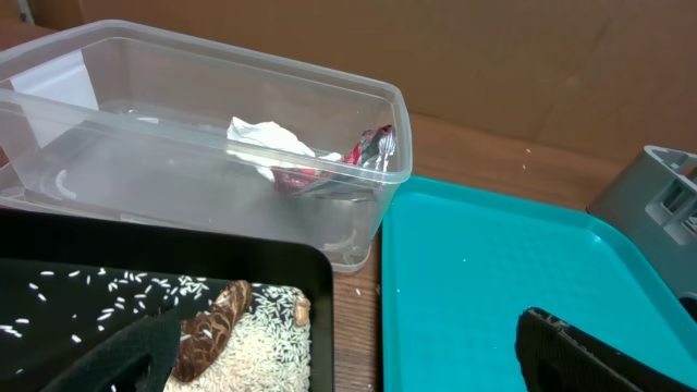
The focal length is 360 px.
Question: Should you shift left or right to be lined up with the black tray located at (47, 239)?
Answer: left

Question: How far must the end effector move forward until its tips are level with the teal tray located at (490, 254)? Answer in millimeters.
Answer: roughly 230 millimeters

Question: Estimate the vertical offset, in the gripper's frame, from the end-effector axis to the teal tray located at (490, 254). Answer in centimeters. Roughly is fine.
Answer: down: 14 centimeters

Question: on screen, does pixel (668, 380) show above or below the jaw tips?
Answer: below

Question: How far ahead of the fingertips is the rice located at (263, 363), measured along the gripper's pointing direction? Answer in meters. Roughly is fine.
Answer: roughly 0.09 meters

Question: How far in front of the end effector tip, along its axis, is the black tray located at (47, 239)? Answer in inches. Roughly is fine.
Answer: roughly 5 inches

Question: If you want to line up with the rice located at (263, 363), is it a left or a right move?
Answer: left

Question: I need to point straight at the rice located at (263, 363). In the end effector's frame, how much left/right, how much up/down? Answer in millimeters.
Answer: left: 55 millimeters, down: 123 millimeters

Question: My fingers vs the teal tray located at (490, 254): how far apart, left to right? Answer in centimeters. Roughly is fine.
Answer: right: 15 centimeters

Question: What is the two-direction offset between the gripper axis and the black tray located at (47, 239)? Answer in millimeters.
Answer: left: 206 millimeters, down: 59 millimeters

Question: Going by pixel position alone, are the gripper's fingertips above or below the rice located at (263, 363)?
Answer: above

